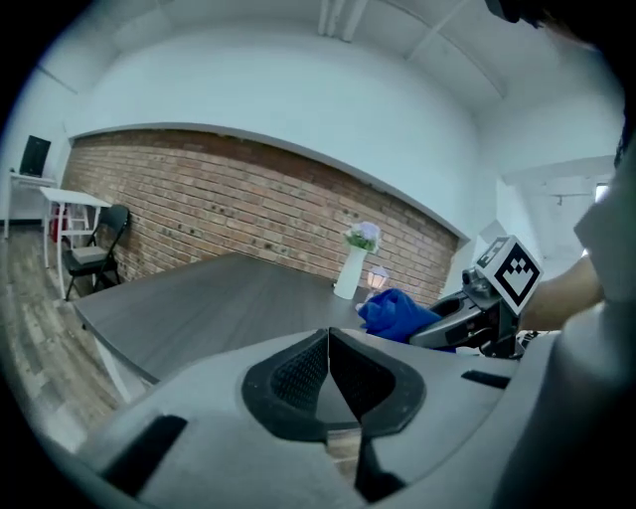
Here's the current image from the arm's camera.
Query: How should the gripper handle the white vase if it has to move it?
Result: Grip gently, keep it upright
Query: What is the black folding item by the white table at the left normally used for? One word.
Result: Sitting
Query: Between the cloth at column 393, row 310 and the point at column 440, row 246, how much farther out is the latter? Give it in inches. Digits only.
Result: 35.2
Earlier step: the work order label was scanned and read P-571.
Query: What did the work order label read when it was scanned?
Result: It read P-571
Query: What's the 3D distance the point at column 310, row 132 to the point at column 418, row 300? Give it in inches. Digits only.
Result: 55.3
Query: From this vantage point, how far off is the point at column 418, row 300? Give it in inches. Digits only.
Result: 42.4
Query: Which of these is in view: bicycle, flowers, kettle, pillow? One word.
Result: Flowers
